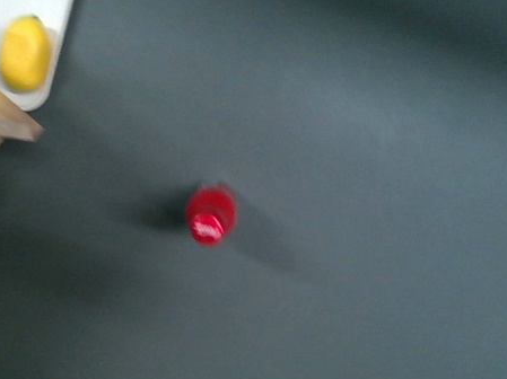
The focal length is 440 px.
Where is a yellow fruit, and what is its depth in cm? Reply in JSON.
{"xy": [26, 51], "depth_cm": 48.5}
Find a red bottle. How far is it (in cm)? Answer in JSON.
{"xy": [209, 214], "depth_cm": 39.0}
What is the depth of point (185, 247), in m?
0.58
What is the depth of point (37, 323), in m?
0.62
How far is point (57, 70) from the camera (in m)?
0.53
